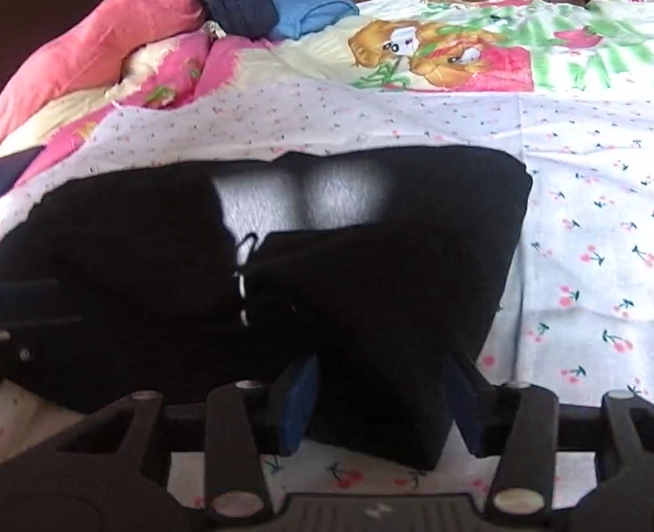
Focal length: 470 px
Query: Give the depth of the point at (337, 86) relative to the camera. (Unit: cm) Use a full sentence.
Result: The distance between the lens and the point at (337, 86) is 57.4 centimetres.
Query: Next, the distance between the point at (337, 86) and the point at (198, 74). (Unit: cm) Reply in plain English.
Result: Straight-line distance, the point at (337, 86) to the point at (198, 74): 37.3 centimetres.
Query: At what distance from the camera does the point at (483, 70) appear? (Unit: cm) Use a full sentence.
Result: Measured from the camera, the point at (483, 70) is 56.6 centimetres away.
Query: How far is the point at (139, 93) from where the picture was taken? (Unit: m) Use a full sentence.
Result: The range from the camera to the point at (139, 93) is 0.779 metres.
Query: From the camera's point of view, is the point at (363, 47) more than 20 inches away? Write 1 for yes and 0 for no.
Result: 1
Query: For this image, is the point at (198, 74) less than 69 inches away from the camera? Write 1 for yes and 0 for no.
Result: 1
